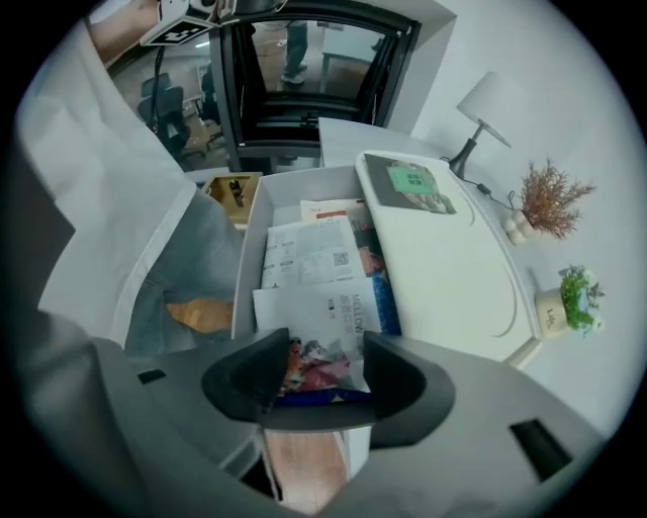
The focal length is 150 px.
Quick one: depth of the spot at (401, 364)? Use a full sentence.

As far as I can tell, the spot at (401, 364) is 5.1 centimetres from the camera.

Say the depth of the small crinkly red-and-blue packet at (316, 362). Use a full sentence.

The camera depth at the small crinkly red-and-blue packet at (316, 362) is 9.4 centimetres.

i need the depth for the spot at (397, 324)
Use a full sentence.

Relative to the camera, the spot at (397, 324) sits at a depth of 10.1 centimetres.

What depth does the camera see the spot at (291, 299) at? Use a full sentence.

Relative to the camera, the spot at (291, 299) sits at a depth of 11.2 centimetres.

